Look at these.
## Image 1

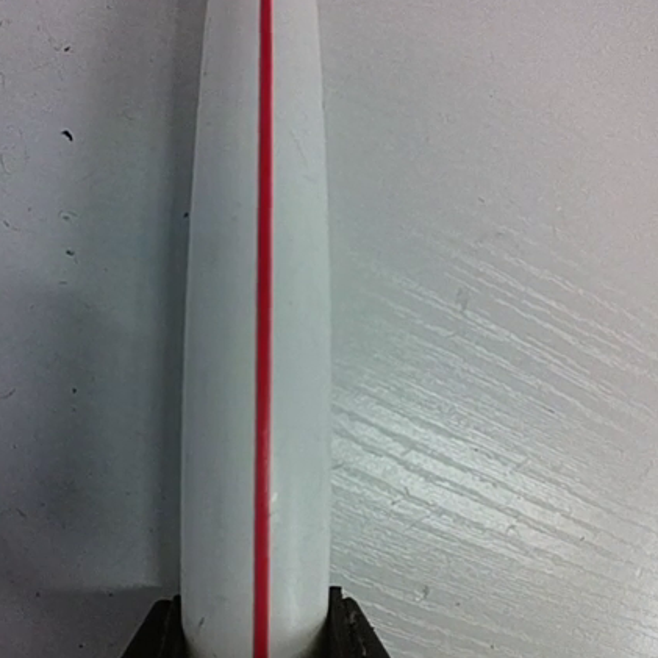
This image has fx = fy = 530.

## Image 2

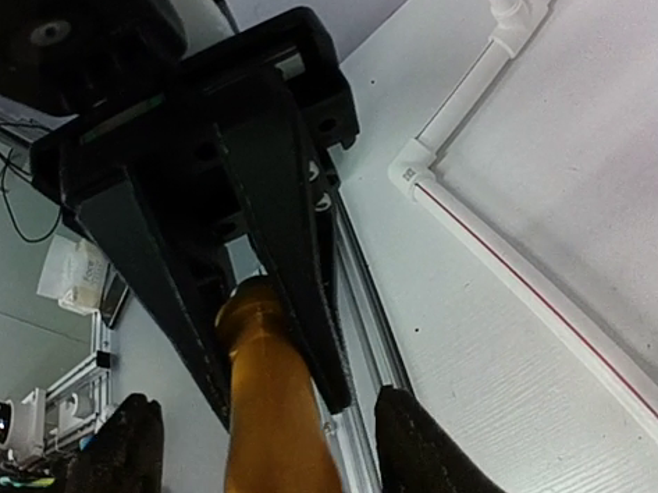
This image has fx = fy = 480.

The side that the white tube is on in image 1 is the left.
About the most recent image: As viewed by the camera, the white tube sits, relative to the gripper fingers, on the right.
